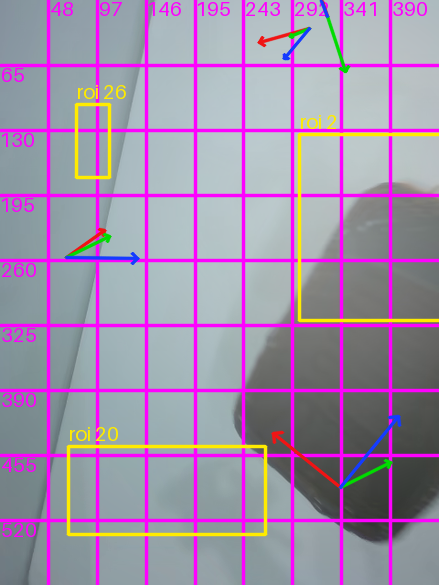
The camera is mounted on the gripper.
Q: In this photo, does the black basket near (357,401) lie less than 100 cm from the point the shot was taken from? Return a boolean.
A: True
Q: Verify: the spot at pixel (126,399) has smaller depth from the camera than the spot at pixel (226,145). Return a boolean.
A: False
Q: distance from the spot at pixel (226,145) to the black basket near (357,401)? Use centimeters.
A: 33.1 cm
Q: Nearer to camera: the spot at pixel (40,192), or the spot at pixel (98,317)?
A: The spot at pixel (40,192) is nearer the lens.
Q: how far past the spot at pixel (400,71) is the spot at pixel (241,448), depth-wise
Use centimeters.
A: Roughly 15.3 cm.
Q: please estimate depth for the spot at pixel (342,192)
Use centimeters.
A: Close to 61.6 cm.
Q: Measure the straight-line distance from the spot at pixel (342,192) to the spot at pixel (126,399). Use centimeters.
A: Close to 41.2 cm.
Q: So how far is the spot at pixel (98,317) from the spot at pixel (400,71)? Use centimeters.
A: Roughly 48.8 cm.
